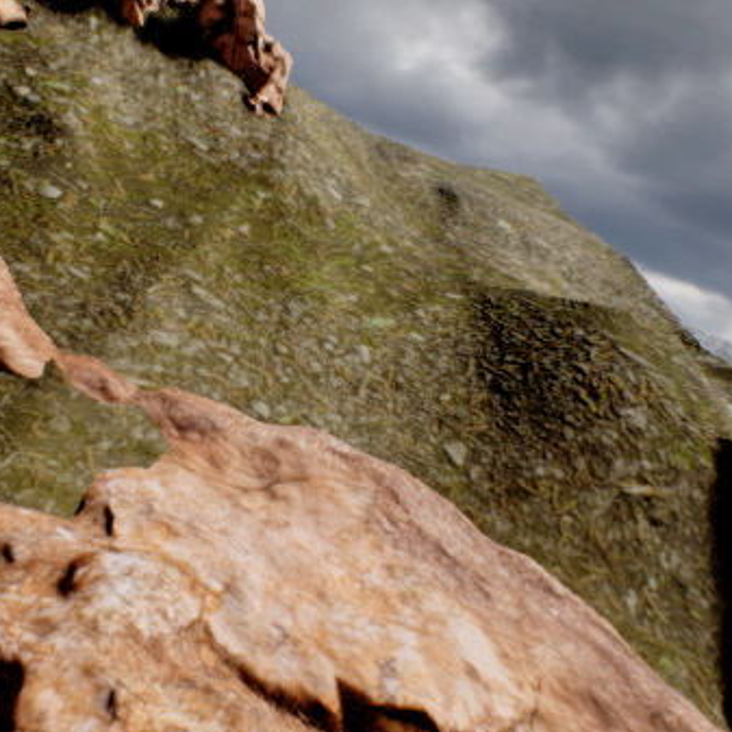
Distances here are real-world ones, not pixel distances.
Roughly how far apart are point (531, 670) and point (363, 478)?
9.16 m

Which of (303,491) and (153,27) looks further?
(153,27)

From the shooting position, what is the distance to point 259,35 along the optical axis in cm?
6148

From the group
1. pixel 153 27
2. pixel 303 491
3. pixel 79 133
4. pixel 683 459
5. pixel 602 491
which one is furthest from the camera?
pixel 153 27

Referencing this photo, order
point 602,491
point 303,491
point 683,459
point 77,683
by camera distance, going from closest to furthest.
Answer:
1. point 77,683
2. point 303,491
3. point 602,491
4. point 683,459

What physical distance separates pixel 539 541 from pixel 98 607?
70.2 ft

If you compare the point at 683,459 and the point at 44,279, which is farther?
the point at 683,459

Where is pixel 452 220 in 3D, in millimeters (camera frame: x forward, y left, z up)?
(69297, -8375, 14870)

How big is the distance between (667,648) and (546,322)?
19374 millimetres

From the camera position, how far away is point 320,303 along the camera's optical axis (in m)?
41.1

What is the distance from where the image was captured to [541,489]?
1391 inches

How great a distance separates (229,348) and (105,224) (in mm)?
11758

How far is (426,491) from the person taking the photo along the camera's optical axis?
3147 cm

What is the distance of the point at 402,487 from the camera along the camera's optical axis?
99.7 feet

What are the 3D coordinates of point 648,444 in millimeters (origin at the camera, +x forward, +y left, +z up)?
(38954, -14638, -3817)

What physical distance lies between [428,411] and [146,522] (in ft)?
59.7

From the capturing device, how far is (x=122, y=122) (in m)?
48.0

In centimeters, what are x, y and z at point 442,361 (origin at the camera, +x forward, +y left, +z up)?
(4143, -423, 51)

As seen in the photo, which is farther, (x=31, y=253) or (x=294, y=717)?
(x=31, y=253)

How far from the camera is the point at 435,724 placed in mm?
20344

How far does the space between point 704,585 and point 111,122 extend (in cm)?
4533

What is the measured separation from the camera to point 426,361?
134ft

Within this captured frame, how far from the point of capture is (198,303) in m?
35.7
